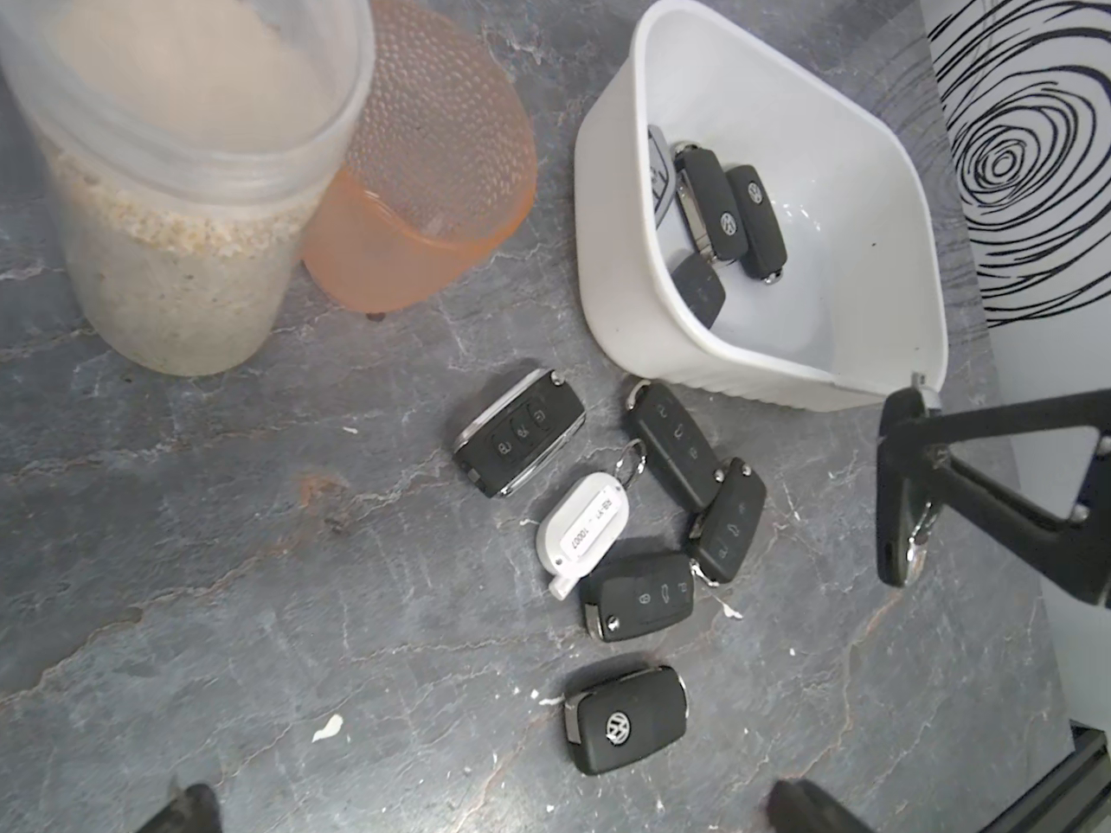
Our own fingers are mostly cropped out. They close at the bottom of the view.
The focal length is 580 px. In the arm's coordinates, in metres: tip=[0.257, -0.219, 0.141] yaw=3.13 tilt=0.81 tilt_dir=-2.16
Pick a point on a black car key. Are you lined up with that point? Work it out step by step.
Black car key: at (626, 717)
Going straight down, the gripper lands at: (307, 693)
Offset right in the image ≈ 0.133 m
Offset up in the image ≈ -0.017 m
Image right, in the arm's axes = (cos(yaw), sin(yaw)) = (cos(3.13), sin(3.13)) = (-1.000, 0.012)
Image up, in the arm's axes = (-sin(yaw), cos(yaw)) = (-0.012, -1.000)
Move = offset right · image right + offset up · image up = 0.133 · (-1.000, 0.012) + (-0.017) · (-0.012, -1.000) = (-0.133, 0.019) m
Target = tip + move = (0.257, -0.219) + (-0.133, 0.019) = (0.124, -0.200) m
Length of the move = √((-0.133)² + 0.019²) = 0.134 m
Lined up (within 0.02 m)? 0.134 ≥ 0.02, so no
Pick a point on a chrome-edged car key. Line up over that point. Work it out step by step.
Chrome-edged car key: at (723, 529)
Going straight down, the gripper lands at: (307, 693)
Offset right in the image ≈ 0.204 m
Offset up in the image ≈ 0.064 m
Image right, in the arm's axes = (cos(yaw), sin(yaw)) = (cos(3.13), sin(3.13)) = (-1.000, 0.012)
Image up, in the arm's axes = (-sin(yaw), cos(yaw)) = (-0.012, -1.000)
Move = offset right · image right + offset up · image up = 0.204 · (-1.000, 0.012) + 0.064 · (-0.012, -1.000) = (-0.205, -0.062) m
Target = tip + move = (0.257, -0.219) + (-0.205, -0.062) = (0.052, -0.281) m
Length of the move = √((-0.205)² + (-0.062)²) = 0.214 m
Lined up before moving (within 0.02 m)? 0.214 ≥ 0.02, so no
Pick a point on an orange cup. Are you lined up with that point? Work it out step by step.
Orange cup: at (435, 133)
Going straight down, the gripper lands at: (307, 693)
Offset right in the image ≈ 0.024 m
Offset up in the image ≈ 0.188 m
Image right, in the arm's axes = (cos(yaw), sin(yaw)) = (cos(3.13), sin(3.13)) = (-1.000, 0.012)
Image up, in the arm's axes = (-sin(yaw), cos(yaw)) = (-0.012, -1.000)
Move = offset right · image right + offset up · image up = 0.024 · (-1.000, 0.012) + 0.188 · (-0.012, -1.000) = (-0.026, -0.188) m
Target = tip + move = (0.257, -0.219) + (-0.026, -0.188) = (0.231, -0.407) m
Length of the move = √((-0.026)² + (-0.188)²) = 0.190 m
Lined up (within 0.02 m)? 0.190 ≥ 0.02, so no
